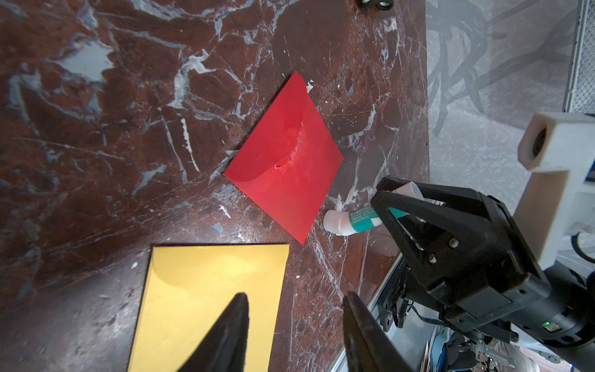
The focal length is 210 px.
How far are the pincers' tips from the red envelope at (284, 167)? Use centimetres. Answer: 11.1 centimetres
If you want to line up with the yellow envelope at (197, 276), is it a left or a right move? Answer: Left
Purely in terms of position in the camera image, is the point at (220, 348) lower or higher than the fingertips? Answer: Lower
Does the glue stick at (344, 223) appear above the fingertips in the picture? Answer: Yes
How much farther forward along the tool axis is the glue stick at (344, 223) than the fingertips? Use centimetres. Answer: 11.4 centimetres
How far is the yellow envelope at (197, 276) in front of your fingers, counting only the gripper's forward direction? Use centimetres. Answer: 3.6 centimetres
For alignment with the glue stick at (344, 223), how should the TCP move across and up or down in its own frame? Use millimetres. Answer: Right 50 millimetres, down 44 millimetres
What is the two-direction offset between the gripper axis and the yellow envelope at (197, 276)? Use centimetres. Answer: Left 6.6 centimetres, down 2.6 centimetres
